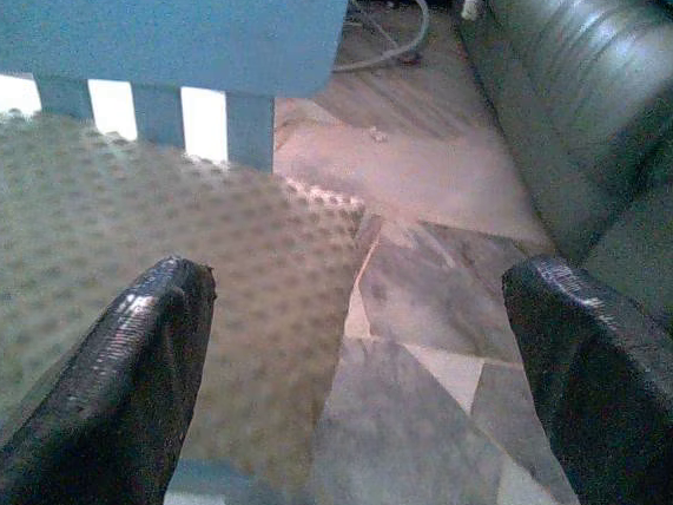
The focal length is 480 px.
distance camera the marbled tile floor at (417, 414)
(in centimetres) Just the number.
73
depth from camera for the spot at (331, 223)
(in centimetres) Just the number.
43
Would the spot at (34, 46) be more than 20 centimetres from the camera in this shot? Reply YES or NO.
YES
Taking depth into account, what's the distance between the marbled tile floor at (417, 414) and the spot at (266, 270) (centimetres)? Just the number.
46
